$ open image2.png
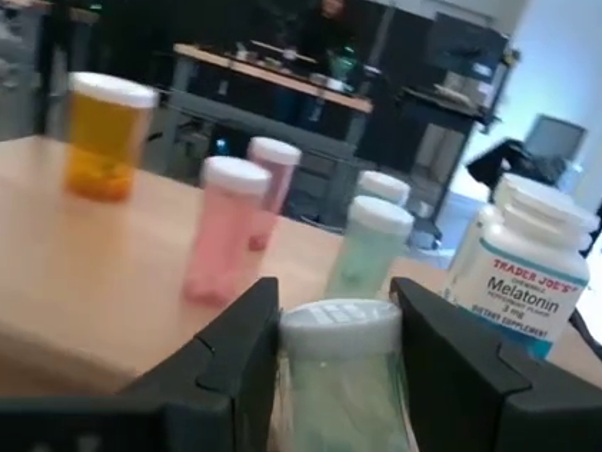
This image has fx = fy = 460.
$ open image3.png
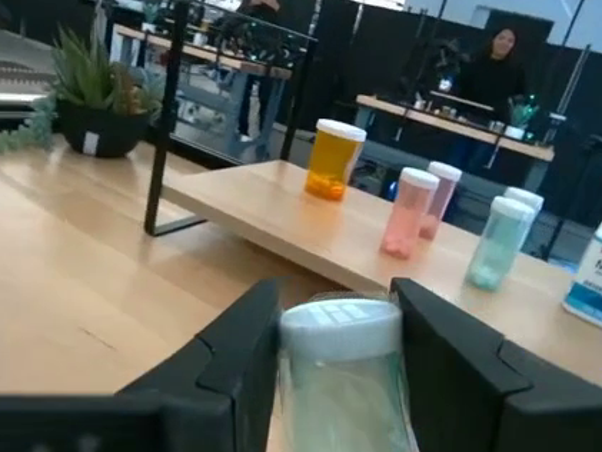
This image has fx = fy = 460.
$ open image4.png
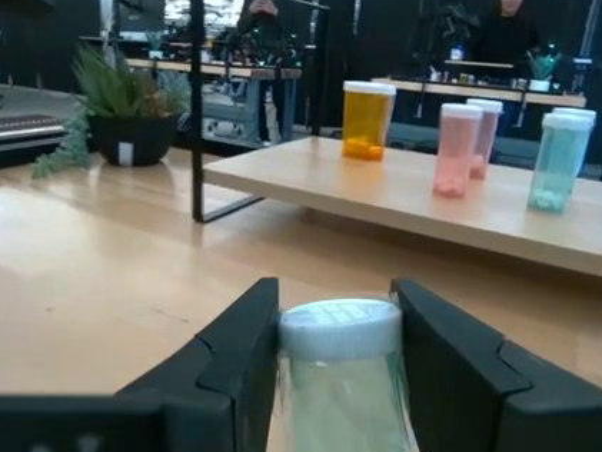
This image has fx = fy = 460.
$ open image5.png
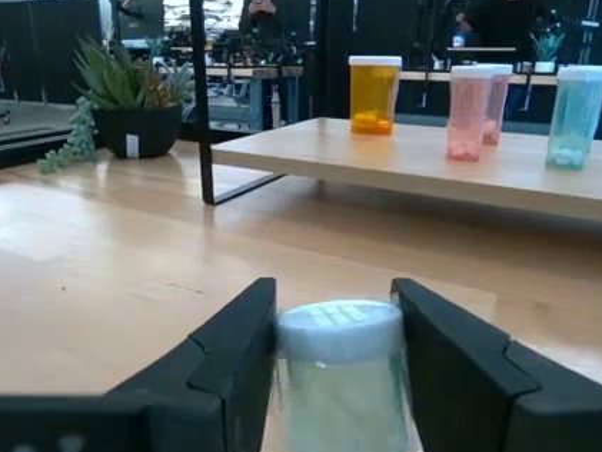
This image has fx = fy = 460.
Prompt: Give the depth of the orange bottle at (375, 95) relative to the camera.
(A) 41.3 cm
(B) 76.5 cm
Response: A

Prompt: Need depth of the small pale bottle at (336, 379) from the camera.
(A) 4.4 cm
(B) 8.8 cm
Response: B

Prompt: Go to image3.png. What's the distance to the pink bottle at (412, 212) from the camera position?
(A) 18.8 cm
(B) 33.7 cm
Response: B

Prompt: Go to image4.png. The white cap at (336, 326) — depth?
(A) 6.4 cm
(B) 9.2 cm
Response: B

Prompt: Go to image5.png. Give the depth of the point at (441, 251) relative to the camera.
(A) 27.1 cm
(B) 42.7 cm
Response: A

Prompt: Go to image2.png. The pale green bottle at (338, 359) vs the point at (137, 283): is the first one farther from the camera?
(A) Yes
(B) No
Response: B

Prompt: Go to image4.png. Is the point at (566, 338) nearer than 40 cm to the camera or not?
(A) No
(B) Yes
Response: B

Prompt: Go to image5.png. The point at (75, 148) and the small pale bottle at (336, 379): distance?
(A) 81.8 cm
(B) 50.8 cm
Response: B

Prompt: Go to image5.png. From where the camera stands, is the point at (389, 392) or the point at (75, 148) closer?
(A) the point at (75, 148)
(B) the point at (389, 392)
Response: B

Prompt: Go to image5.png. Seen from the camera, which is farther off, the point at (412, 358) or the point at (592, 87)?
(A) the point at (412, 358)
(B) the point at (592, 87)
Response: B

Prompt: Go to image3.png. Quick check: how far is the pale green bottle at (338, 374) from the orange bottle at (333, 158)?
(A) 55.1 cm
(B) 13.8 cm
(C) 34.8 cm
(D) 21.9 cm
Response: C

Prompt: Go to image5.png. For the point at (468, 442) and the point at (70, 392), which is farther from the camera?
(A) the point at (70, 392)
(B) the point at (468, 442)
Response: A

